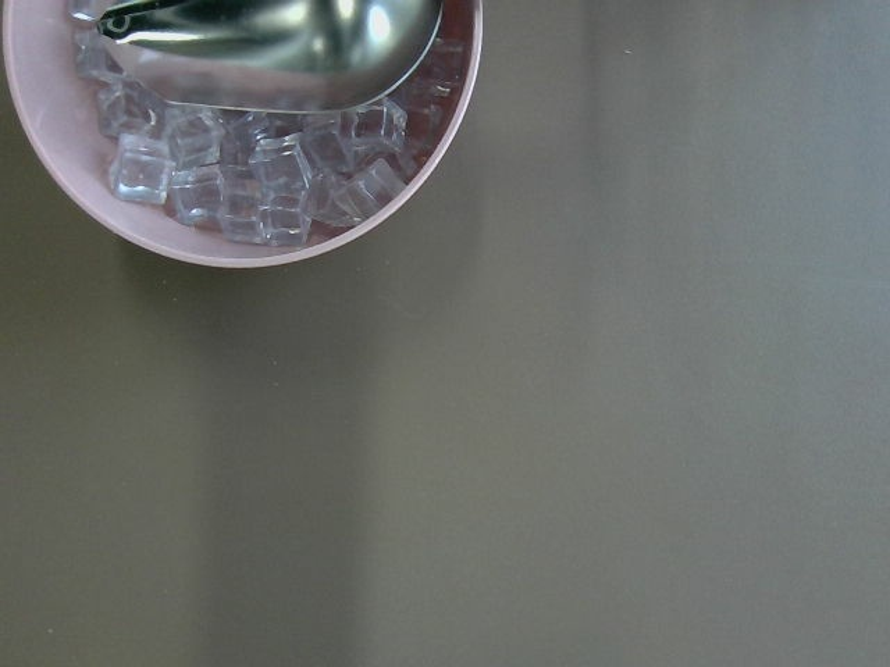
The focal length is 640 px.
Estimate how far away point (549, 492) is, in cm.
36.3
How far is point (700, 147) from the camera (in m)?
0.360
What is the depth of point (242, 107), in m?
0.289
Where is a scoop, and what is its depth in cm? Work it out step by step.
Location: (301, 56)
Endpoints: (111, 56), (423, 56)
Size in the image = 423 - 111 = 312 px
Actual size ≈ 13.9 cm
Depth = focal length × actual size / size in the image = 640 × 13.9 / 312 = 28.5 cm
